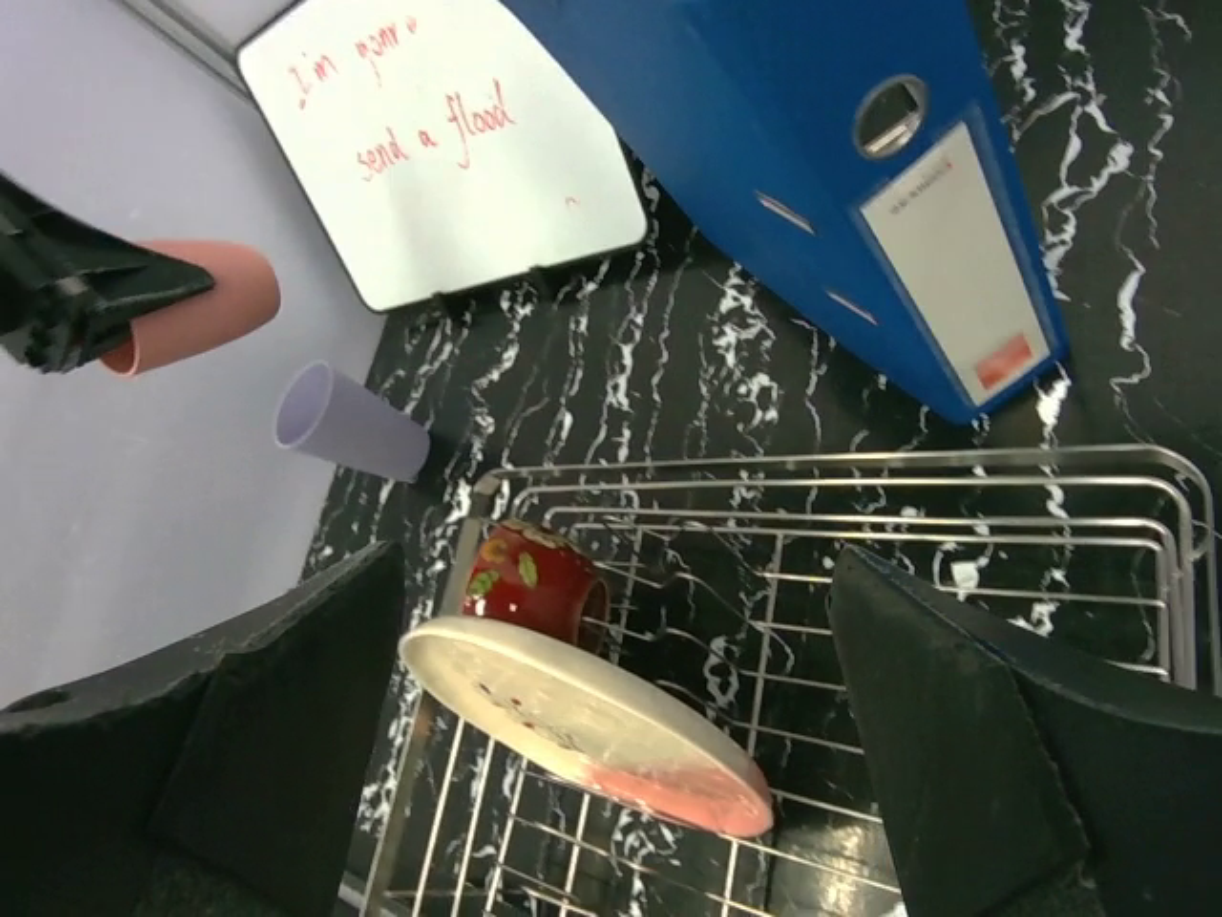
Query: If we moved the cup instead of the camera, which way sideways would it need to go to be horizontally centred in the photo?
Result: right
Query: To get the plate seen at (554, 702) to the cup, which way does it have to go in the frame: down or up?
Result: up
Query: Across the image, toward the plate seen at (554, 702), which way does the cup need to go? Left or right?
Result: right
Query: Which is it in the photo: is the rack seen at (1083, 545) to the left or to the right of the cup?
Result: right
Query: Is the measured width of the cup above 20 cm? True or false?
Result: false
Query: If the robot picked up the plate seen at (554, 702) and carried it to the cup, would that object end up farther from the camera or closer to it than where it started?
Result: farther
